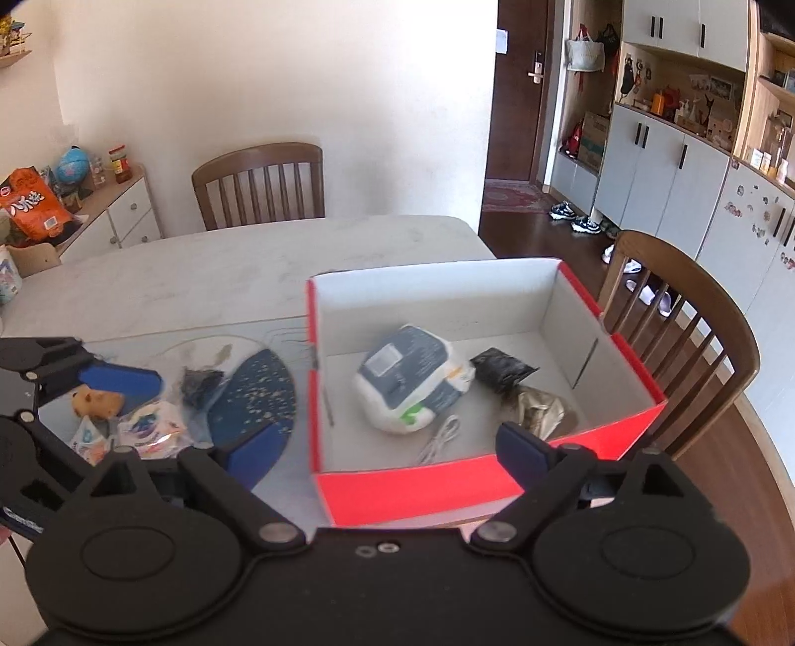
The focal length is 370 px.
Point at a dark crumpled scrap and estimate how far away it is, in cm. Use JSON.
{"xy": [199, 385], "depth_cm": 36.0}
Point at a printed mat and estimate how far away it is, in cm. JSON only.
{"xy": [259, 393], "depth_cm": 38.9}
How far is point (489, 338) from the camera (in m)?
0.446
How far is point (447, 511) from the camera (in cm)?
29.4
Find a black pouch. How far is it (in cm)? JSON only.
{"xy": [502, 370], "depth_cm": 36.2}
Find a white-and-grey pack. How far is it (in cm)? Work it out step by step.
Pixel: (410, 380)
Edge pixels: (377, 348), (439, 415)
Size in the image = √((439 - 377)² + (415 - 348)²) = 91 px
True size ≈ 8.6 cm
Distance = focal length × true size / size in the image = 370 × 8.6 / 91 = 35.0 cm
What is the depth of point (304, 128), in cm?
110.1
